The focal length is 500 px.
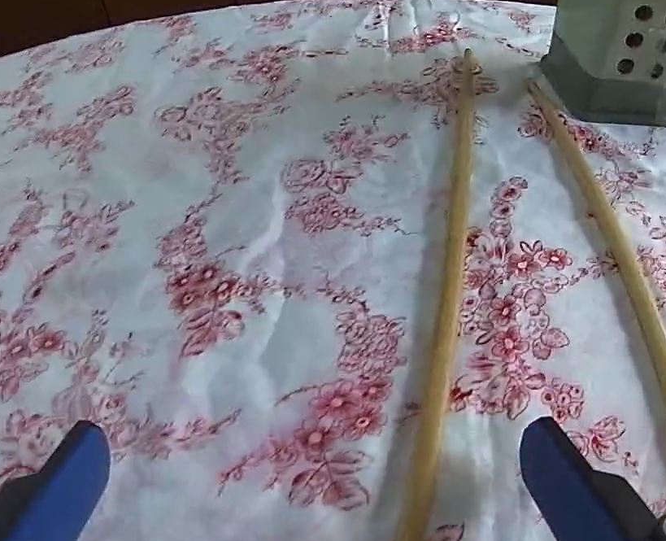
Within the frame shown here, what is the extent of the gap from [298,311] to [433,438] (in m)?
0.06

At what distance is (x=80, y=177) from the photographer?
0.20 metres

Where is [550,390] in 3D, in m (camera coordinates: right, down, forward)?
(0.062, 0.034, 0.129)

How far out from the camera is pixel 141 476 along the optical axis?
0.389 feet

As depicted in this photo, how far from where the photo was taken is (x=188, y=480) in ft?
0.39

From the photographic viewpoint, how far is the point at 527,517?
0.11 m

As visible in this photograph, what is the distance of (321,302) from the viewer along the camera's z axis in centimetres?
15.1

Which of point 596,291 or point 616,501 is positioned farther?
point 596,291

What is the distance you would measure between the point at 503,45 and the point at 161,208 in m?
0.20

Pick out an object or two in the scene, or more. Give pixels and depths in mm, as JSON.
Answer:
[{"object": "flowered tablecloth", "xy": [75, 244], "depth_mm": 171}]

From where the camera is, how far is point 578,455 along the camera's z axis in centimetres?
8.8

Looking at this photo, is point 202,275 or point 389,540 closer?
point 389,540

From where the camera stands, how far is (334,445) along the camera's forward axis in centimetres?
12.4

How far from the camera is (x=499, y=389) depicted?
0.13 m

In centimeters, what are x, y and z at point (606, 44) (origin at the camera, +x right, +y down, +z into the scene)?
(12.0, -9.9, 17.9)

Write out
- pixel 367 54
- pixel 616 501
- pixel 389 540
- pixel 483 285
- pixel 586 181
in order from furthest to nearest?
pixel 367 54
pixel 586 181
pixel 483 285
pixel 389 540
pixel 616 501

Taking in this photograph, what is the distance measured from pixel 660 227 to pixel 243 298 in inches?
6.29

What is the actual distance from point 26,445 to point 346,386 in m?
0.10
